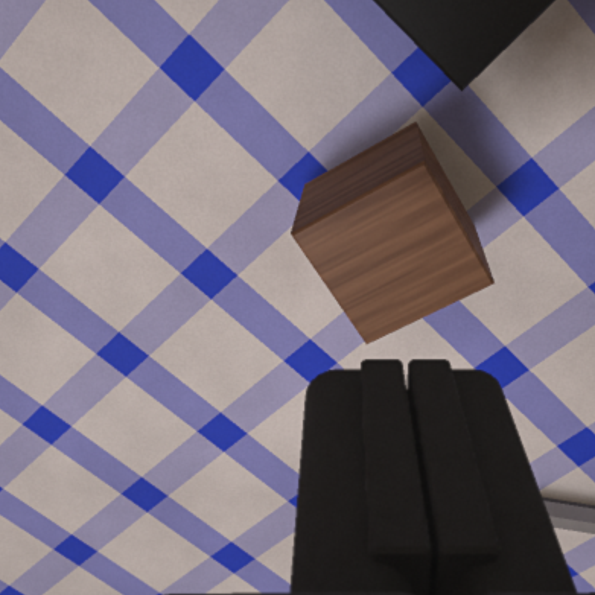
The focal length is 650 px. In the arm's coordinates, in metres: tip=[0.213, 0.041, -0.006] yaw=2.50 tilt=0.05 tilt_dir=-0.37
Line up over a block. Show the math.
Block: pixel (390, 236)
Spot straight below the gripper: (393, 237)
Gap right in the image ≈ -0.001 m
Gap up in the image ≈ -0.001 m
Image right, in the arm's axes = (cos(yaw), sin(yaw)) = (cos(2.50), sin(2.50)) = (-0.801, 0.598)
Image up, in the arm's axes = (-sin(yaw), cos(yaw)) = (-0.598, -0.801)
Move = gap right × image right + gap up × image up = -0.001 × (-0.801, 0.598) + (-0.001) × (-0.598, -0.801) = (0.001, 0.000) m
Target = tip + move = (0.213, 0.041) + (0.001, 0.000) = (0.214, 0.041) m
Distance to move = √(0.001² + 0.000²) = 0.001 m
Lined up before the move (within 0.02 m)? 0.001 < 0.02, so yes
